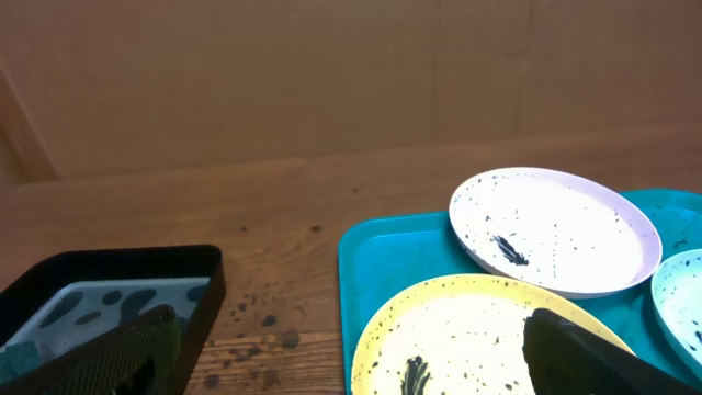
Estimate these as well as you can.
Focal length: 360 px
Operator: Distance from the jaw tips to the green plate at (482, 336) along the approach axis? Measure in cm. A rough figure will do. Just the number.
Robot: 13
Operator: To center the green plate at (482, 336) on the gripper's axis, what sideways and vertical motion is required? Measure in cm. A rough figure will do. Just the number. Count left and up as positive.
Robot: (-10, -14)
